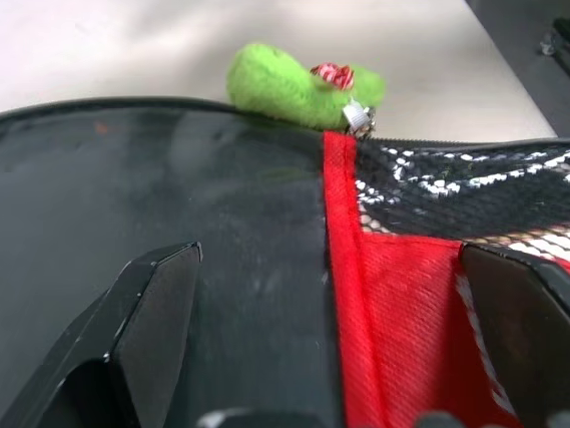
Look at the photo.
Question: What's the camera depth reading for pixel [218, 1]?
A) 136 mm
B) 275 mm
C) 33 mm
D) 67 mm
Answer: B) 275 mm

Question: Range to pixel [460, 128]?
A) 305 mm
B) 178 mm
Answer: B) 178 mm

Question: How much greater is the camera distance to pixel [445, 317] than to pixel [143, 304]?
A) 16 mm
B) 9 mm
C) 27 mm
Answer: C) 27 mm

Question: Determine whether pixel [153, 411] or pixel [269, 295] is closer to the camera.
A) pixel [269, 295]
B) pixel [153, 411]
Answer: B) pixel [153, 411]

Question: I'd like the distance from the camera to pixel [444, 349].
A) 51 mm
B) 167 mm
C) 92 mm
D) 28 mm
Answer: C) 92 mm

